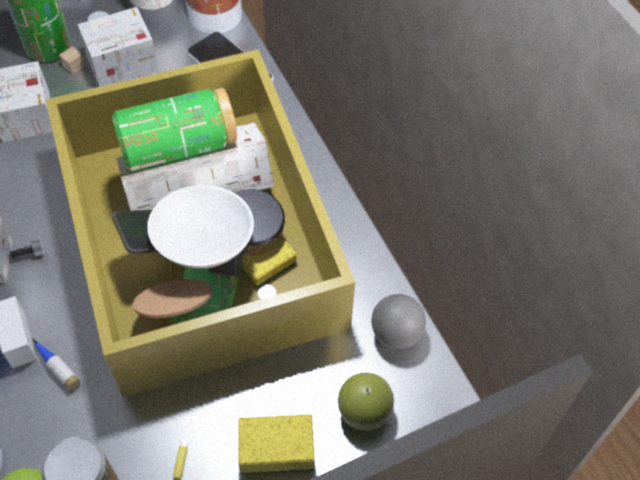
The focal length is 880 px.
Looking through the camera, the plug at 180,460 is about 1039 mm away.
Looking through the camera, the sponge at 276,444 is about 1020 mm away.
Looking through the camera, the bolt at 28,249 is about 1187 mm away.
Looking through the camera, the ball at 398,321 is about 1077 mm away.
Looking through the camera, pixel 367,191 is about 2038 mm away.
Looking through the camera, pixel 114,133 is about 1271 mm away.
